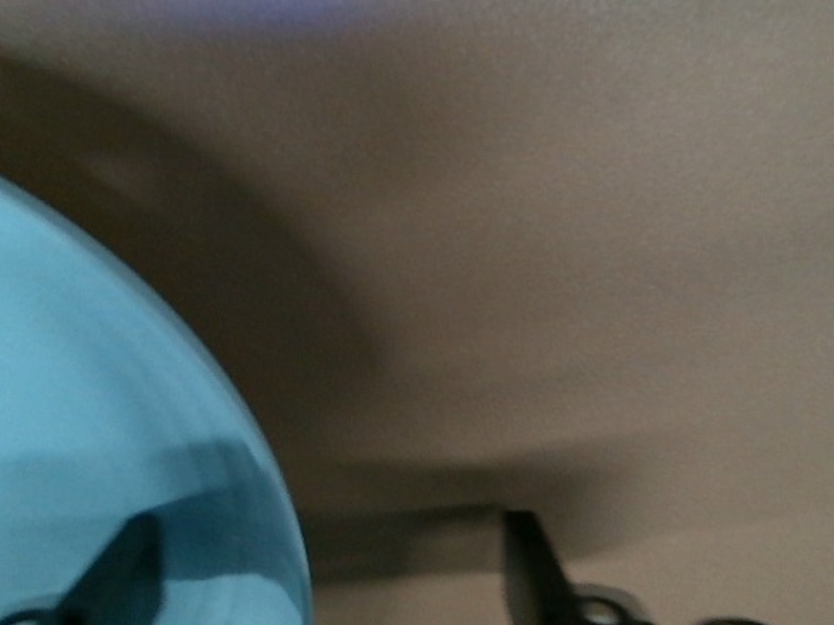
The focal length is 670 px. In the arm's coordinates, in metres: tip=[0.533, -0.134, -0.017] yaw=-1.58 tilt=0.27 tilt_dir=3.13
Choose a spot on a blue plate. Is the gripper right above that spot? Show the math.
Blue plate: pixel (23, 403)
Spot straight below the gripper: (335, 529)
Gap right in the image ≈ -0.060 m
Gap up in the image ≈ 0.045 m
Image right, in the arm's axes = (cos(yaw), sin(yaw)) = (cos(-1.58), sin(-1.58)) = (-0.009, -1.000)
Image up, in the arm's axes = (-sin(yaw), cos(yaw)) = (1.000, -0.009)
Move = gap right * image right + gap up * image up = -0.060 * (-0.009, -1.000) + 0.045 * (1.000, -0.009) = (0.046, 0.060) m
Target = tip + move = (0.533, -0.134) + (0.046, 0.060) = (0.579, -0.074) m
Distance to move = sqrt(0.046^2 + 0.060^2) = 0.076 m
Lined up (within 0.02 m)? 0.076 >= 0.02, so no
